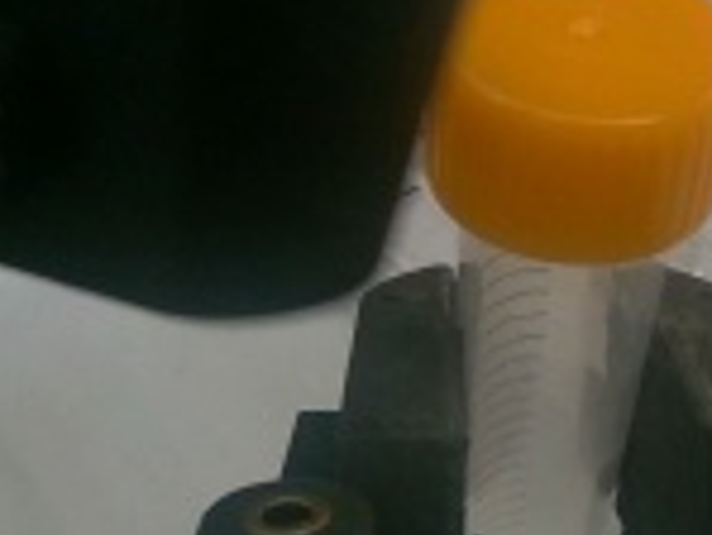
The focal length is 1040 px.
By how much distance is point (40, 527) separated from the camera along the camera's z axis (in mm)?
208

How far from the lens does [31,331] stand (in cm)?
25.0

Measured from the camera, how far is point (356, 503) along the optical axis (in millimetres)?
70

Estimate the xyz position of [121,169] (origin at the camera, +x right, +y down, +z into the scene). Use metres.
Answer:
(-0.011, -0.004, 0.050)

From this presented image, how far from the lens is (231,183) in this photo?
0.161 feet

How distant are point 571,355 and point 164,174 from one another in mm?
34

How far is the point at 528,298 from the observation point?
6.9 cm

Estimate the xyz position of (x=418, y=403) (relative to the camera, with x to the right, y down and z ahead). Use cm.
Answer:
(0.5, 1.0, 7.4)

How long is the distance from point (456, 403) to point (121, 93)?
0.118 feet

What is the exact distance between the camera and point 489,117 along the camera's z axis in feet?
0.196

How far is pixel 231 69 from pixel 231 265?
1.1cm

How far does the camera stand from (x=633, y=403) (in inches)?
3.16

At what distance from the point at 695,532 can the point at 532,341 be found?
0.019 m

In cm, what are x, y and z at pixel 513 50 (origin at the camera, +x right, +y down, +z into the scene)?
(1.0, -1.3, 6.2)

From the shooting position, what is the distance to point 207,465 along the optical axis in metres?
0.216

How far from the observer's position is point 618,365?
0.074m
